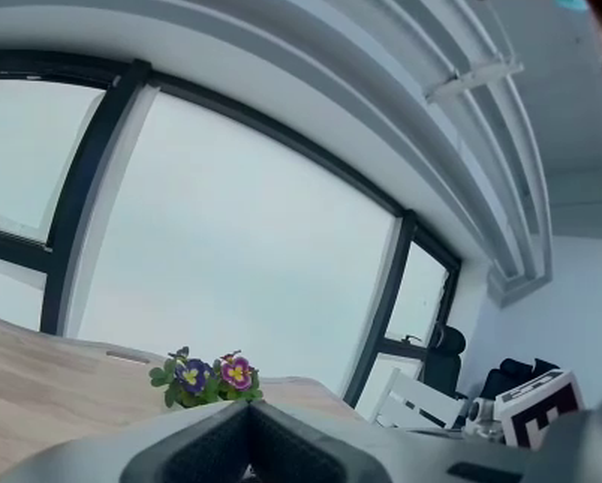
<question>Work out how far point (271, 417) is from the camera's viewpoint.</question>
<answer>7.4 centimetres.</answer>
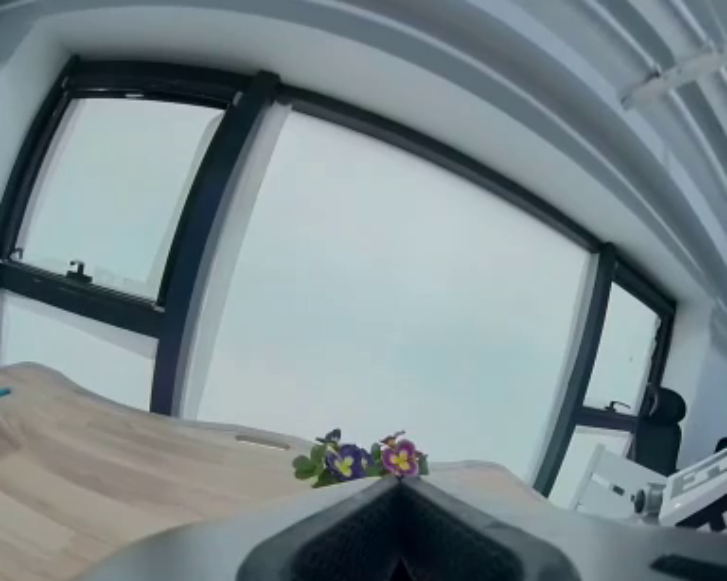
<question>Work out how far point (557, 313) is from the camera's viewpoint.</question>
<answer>116.2 centimetres.</answer>
